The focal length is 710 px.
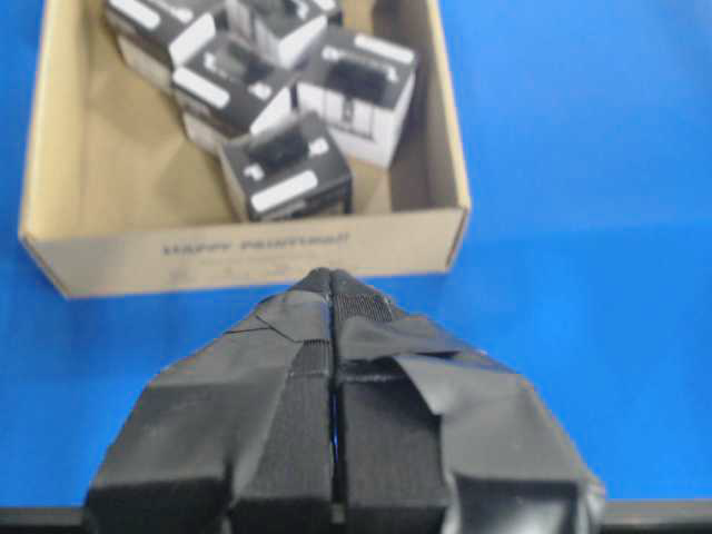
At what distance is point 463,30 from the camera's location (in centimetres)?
49.6

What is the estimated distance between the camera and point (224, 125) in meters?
0.394

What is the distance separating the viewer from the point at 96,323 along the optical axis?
1.279 feet

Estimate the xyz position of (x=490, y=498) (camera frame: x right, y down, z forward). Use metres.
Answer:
(0.017, 0.027, 0.081)

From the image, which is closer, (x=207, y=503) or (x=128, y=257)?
(x=207, y=503)

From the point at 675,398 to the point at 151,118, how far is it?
35.1 cm

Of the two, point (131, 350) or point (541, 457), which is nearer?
point (541, 457)

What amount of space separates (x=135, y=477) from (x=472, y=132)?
1.324 feet

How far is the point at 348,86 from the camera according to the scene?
39.7cm

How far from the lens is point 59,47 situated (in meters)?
0.401

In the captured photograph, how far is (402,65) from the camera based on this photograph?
15.84 inches

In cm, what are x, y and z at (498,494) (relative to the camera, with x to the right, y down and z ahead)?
(1.8, 2.7, 8.1)

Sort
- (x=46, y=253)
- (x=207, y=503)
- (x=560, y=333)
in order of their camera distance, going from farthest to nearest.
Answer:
(x=560, y=333) > (x=46, y=253) > (x=207, y=503)

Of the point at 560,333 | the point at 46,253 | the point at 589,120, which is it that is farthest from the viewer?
the point at 589,120

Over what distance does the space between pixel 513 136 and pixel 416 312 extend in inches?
5.55

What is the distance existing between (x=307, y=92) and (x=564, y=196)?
169 millimetres

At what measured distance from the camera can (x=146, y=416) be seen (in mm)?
93

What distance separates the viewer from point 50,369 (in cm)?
37.7

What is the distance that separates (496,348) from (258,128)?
178 mm

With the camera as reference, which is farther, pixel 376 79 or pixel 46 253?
pixel 376 79

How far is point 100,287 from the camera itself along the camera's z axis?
388 mm

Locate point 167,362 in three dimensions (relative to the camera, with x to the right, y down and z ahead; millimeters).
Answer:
(-94, 54, 381)
